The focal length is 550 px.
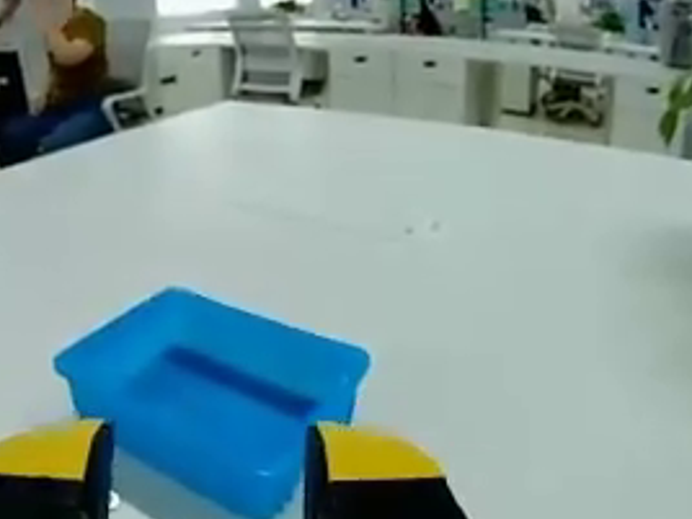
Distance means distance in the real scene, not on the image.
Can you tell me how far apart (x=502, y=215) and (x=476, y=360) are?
309mm

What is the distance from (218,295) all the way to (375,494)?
1.389ft

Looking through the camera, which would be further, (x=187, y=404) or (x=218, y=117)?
(x=218, y=117)

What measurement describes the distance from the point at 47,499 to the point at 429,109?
9.171ft

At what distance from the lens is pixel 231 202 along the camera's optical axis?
70.4cm

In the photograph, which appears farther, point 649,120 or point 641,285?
point 649,120

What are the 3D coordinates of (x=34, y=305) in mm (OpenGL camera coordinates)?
(-279, -52, -441)

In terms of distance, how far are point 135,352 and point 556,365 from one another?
0.32m

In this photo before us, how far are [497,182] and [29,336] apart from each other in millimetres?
664

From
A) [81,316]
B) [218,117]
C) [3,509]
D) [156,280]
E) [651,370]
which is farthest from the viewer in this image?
[218,117]

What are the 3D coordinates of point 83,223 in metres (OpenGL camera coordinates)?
(-0.320, 0.038, -0.614)

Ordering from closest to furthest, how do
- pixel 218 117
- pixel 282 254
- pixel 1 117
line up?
1. pixel 282 254
2. pixel 218 117
3. pixel 1 117

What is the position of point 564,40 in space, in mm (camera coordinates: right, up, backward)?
(1900, 1671, -4010)

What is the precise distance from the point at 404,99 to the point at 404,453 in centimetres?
279.0

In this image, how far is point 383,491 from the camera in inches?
3.41

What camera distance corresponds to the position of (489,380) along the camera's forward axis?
1.308 feet

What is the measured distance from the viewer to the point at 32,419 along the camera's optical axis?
31.8 centimetres

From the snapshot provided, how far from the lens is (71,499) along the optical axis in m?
0.07

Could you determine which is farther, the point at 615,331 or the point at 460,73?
the point at 460,73

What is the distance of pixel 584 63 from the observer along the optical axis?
2.46 m

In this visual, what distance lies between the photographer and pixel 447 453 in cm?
33.4

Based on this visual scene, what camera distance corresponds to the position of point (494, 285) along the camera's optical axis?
1.735 ft

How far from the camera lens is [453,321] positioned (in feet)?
1.55
